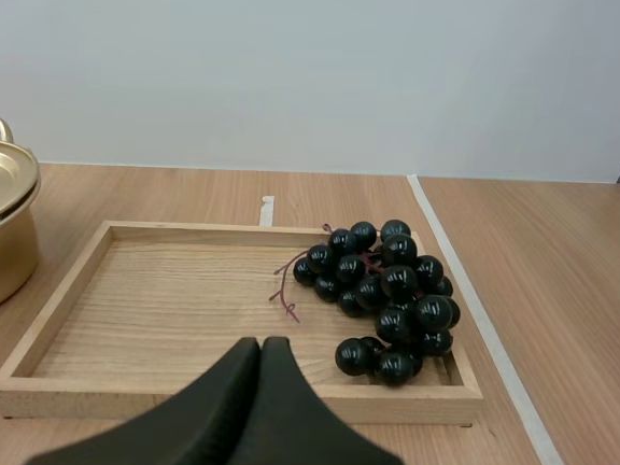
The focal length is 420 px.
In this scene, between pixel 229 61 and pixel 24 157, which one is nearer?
pixel 24 157

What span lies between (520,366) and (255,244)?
0.215 metres

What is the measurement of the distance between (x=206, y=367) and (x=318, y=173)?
29.0 centimetres

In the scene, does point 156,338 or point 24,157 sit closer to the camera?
point 156,338

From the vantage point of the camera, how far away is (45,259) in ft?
1.093

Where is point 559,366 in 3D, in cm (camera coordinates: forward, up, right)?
(27.2, -8.9, 16.6)

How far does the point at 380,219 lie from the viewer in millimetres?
413

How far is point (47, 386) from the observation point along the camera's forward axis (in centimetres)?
21.4

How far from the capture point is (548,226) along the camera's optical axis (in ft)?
1.376

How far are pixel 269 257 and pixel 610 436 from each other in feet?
0.818

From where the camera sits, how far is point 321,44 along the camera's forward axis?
16.03 inches

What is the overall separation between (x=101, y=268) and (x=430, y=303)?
9.51 inches

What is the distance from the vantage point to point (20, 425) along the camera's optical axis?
219mm

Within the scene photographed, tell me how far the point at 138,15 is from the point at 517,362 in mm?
428

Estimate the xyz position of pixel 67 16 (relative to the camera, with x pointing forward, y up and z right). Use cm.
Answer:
(38.6, 19.9, -22.4)

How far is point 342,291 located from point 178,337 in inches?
4.42

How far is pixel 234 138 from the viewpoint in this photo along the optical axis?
0.460 m

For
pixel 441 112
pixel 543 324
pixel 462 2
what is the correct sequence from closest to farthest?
pixel 543 324, pixel 462 2, pixel 441 112

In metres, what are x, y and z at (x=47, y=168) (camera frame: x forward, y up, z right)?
(0.461, 0.071, -0.291)

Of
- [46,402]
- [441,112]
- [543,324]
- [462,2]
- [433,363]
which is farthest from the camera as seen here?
[441,112]

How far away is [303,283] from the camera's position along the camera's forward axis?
308mm

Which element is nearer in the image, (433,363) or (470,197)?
(433,363)

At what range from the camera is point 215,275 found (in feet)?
1.042
